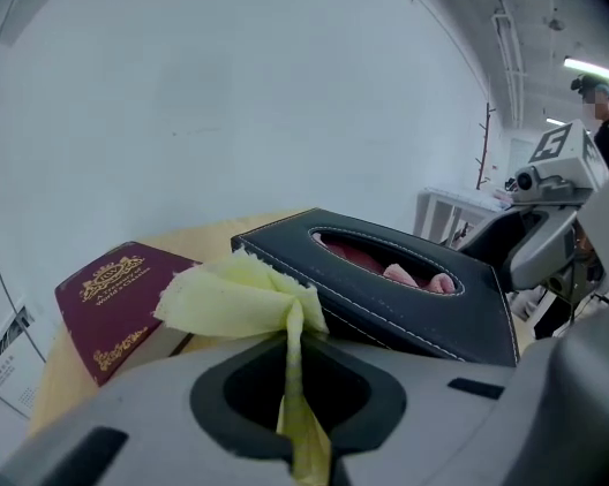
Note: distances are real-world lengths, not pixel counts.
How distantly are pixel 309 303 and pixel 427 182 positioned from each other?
4.244ft

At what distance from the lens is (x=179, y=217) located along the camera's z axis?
1.356 ft

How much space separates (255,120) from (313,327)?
0.54m

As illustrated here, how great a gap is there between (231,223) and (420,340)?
439mm

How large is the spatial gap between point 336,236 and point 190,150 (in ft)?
1.49

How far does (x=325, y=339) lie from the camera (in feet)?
0.30

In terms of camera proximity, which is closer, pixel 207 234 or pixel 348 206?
pixel 207 234

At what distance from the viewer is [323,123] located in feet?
1.74

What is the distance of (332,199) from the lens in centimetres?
67.1

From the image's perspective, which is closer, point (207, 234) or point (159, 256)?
point (159, 256)

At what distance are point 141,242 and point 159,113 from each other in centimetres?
33.3

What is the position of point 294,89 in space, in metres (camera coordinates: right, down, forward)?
(-0.022, -0.477, 0.438)

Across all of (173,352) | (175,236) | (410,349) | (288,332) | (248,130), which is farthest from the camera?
(248,130)

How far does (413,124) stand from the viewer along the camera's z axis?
2.482ft

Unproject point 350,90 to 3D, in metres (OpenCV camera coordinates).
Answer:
(0.178, -0.566, 0.522)

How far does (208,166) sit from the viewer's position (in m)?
0.41

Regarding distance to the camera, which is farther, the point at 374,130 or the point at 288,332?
the point at 374,130

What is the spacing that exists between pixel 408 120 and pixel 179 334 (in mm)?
1146

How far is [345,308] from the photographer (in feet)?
0.26

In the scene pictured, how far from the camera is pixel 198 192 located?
1.387 ft

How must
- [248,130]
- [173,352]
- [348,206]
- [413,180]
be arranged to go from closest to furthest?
1. [173,352]
2. [248,130]
3. [348,206]
4. [413,180]

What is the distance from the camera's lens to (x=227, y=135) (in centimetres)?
40.6

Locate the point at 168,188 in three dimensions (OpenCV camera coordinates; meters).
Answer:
(-0.356, -0.149, 0.374)
